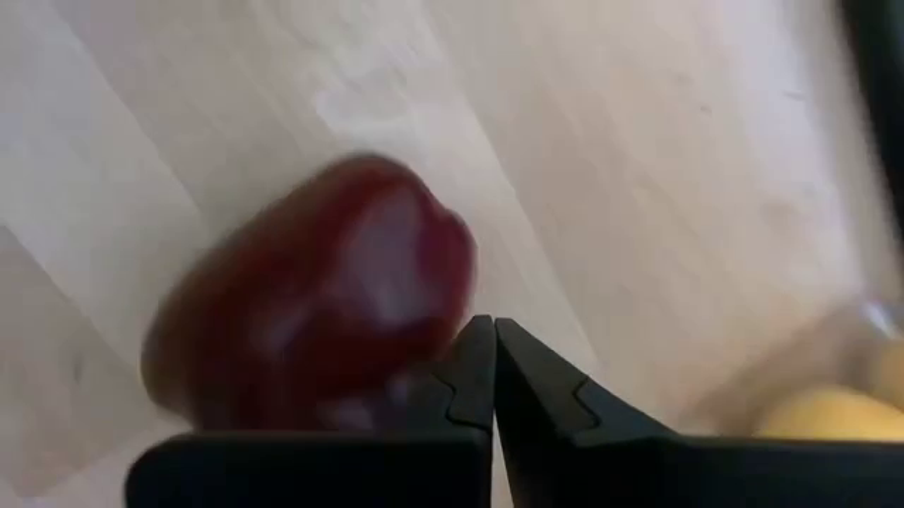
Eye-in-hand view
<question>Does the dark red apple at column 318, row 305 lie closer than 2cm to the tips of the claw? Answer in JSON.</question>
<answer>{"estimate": false}</answer>
